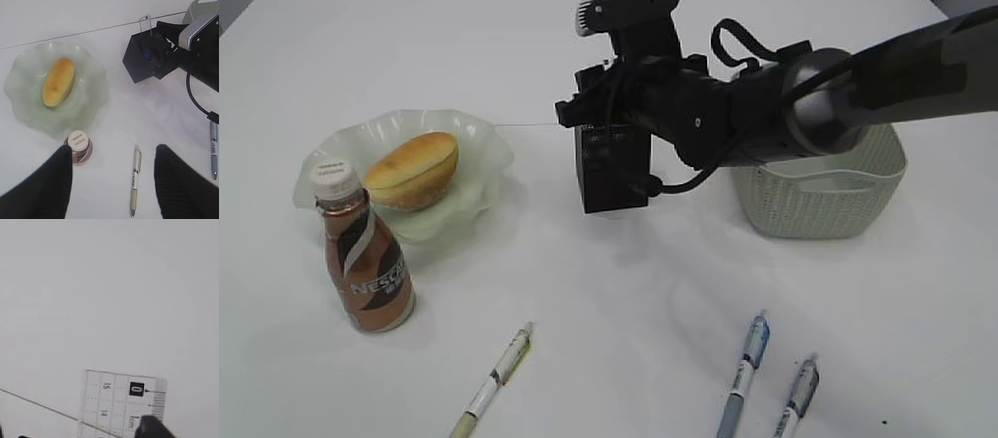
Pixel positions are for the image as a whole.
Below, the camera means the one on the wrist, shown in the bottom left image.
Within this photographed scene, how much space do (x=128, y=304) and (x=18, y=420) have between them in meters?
0.184

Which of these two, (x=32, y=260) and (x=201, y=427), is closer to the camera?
(x=201, y=427)

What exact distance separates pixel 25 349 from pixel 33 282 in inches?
4.33

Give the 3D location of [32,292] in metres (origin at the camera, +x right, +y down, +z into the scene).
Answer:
(-0.080, -0.037, 0.433)

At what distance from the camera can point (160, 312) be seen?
432 mm

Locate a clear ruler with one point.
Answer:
[123, 413]

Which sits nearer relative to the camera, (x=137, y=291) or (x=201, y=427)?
(x=201, y=427)

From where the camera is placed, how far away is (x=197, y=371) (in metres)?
0.369

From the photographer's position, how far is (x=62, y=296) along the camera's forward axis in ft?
1.425

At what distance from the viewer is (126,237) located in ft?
1.826

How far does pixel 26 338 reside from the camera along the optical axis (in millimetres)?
376

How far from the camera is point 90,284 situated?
46.0cm

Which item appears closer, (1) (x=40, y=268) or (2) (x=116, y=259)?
(1) (x=40, y=268)

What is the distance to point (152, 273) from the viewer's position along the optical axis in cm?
49.2

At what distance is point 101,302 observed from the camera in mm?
436

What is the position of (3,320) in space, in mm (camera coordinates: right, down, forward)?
(-99, -8, 392)

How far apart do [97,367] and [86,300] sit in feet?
0.322

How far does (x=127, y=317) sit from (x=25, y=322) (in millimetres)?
100
